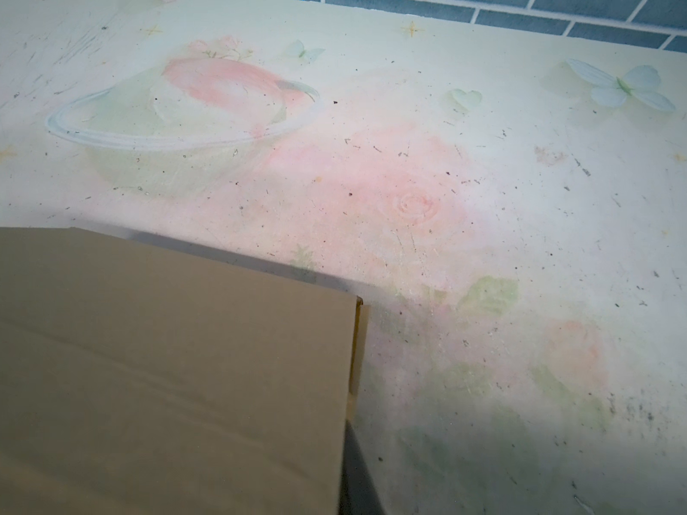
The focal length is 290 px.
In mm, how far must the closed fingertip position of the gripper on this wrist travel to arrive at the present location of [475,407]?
139

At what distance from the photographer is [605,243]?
25.9 centimetres

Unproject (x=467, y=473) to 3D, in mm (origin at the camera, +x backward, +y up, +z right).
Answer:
(-173, -120, 73)

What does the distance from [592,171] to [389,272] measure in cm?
23.1

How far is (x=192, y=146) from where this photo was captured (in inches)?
10.95

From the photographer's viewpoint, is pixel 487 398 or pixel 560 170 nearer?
pixel 487 398

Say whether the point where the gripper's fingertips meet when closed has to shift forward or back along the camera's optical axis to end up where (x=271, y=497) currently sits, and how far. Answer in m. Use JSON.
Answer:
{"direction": "back", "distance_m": 0.021}

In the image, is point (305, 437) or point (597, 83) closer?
point (305, 437)

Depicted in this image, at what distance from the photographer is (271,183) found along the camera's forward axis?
0.264 metres

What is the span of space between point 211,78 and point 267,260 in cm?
23.7

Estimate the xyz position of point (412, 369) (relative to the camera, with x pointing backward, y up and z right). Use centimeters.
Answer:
(-19.8, -7.2, 4.6)

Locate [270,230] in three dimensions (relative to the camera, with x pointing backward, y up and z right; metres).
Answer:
(-0.240, 0.021, -0.062)

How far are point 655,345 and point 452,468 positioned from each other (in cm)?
17.5

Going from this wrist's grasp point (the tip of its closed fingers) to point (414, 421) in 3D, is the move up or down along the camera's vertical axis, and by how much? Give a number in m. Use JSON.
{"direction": "down", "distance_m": 0.043}

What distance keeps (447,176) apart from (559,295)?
0.424ft

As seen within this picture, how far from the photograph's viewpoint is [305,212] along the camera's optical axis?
251mm

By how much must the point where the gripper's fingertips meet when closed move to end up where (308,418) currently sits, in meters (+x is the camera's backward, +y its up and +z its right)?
(-0.003, 0.003, -0.005)

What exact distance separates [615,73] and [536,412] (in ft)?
1.334

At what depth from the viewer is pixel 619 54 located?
15.73 inches

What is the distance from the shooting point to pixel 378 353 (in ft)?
0.658

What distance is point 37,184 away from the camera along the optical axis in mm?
244

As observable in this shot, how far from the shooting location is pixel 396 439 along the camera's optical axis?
0.582ft

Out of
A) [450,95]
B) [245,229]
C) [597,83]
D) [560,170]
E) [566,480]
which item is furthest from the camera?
[597,83]

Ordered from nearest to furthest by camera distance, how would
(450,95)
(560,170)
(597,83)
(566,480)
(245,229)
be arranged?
(566,480) → (245,229) → (560,170) → (450,95) → (597,83)

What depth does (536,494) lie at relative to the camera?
0.171m

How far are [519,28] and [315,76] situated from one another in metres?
0.315

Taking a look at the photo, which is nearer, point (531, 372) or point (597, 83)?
point (531, 372)
